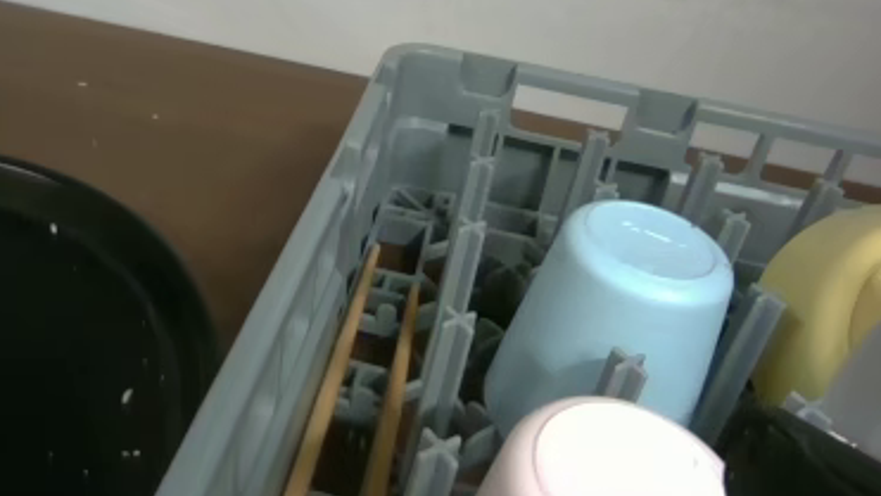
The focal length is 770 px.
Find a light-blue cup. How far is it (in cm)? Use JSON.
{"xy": [630, 288], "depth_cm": 24.1}
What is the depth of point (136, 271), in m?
0.37
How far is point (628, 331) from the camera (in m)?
0.24
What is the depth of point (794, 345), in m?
0.28
